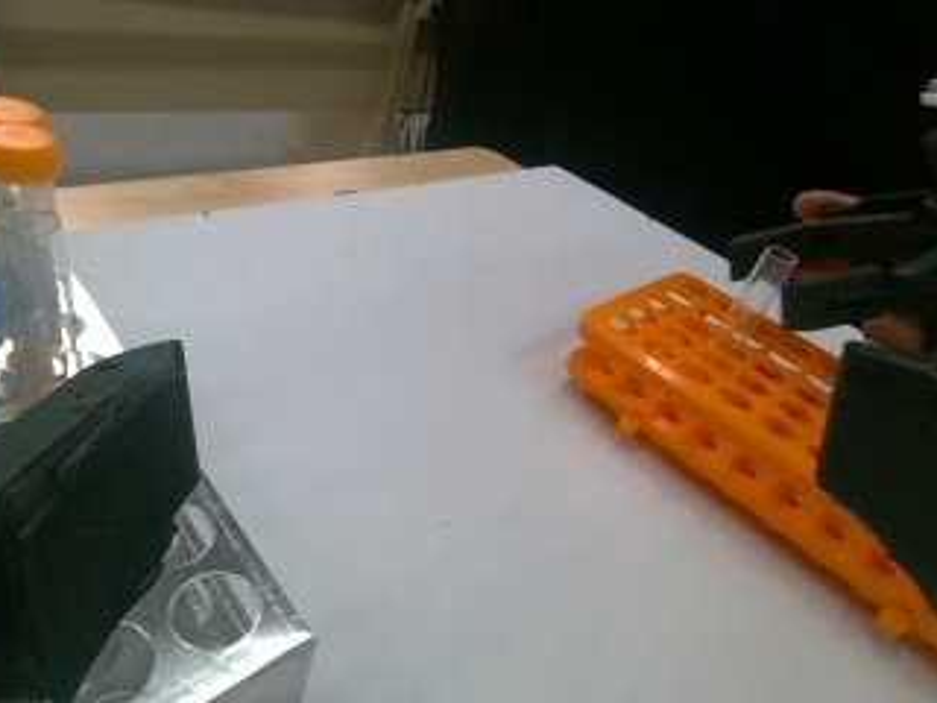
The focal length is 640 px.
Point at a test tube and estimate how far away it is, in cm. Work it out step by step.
Position in the image: (777, 262)
Edge pixels: (724, 351), (784, 250)
Apparent span = √((784 − 724)² + (351 − 250)²) = 117 px
Actual span ≈ 6.2 cm
Depth = focal length × actual span ÷ apparent span = 640 × 6.2 ÷ 117 = 33.9 cm
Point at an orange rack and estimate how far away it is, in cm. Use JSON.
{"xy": [724, 402], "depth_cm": 30.1}
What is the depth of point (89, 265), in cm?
35.9
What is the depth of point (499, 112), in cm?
152.2
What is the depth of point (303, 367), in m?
0.330
